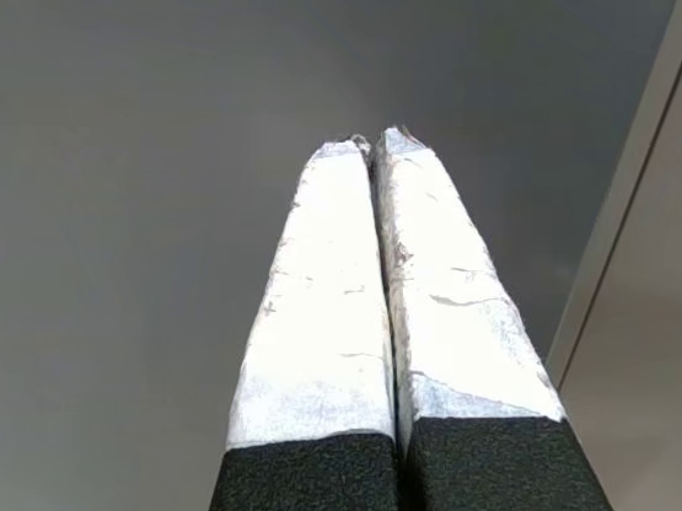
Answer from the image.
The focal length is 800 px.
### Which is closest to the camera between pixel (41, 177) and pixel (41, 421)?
pixel (41, 177)

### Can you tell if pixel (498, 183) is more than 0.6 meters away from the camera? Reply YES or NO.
NO

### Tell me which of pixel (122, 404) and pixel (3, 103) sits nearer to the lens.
pixel (3, 103)

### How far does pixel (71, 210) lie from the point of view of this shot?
0.455 meters

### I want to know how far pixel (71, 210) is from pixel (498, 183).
0.243 meters

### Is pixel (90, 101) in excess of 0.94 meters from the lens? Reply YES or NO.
NO

